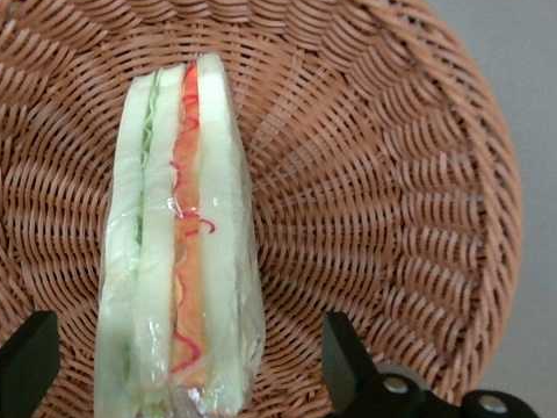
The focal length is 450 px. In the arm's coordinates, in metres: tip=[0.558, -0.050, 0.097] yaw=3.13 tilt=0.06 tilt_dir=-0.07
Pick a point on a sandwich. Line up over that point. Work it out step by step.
Sandwich: pixel (183, 239)
Where the gripper would land: (193, 319)
Offset right in the image ≈ -0.002 m
Offset up in the image ≈ 0.029 m
Image right, in the arm's axes = (cos(yaw), sin(yaw)) = (cos(3.13), sin(3.13)) = (-1.000, 0.012)
Image up, in the arm's axes = (-sin(yaw), cos(yaw)) = (-0.012, -1.000)
Move = offset right × image right + offset up × image up = -0.002 × (-1.000, 0.012) + 0.029 × (-0.012, -1.000) = (0.002, -0.029) m
Target = tip + move = (0.558, -0.050) + (0.002, -0.029) = (0.560, -0.079) m
Length of the move = √(0.002² + (-0.029)²) = 0.029 m
Lined up to begin with (within 0.02 m)? 0.029 ≥ 0.02, so no
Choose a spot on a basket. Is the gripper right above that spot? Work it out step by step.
Basket: pixel (375, 181)
Where the gripper would land: (193, 319)
Offset right in the image ≈ 0.087 m
Offset up in the image ≈ 0.035 m
Image right, in the arm's axes = (cos(yaw), sin(yaw)) = (cos(3.13), sin(3.13)) = (-1.000, 0.012)
Image up, in the arm's axes = (-sin(yaw), cos(yaw)) = (-0.012, -1.000)
Move = offset right × image right + offset up × image up = 0.087 × (-1.000, 0.012) + 0.035 × (-0.012, -1.000) = (-0.087, -0.034) m
Target = tip + move = (0.558, -0.050) + (-0.087, -0.034) = (0.471, -0.084) m
Length of the move = √((-0.087)² + (-0.034)²) = 0.093 m
Lined up (within 0.02 m)? 0.093 ≥ 0.02, so no
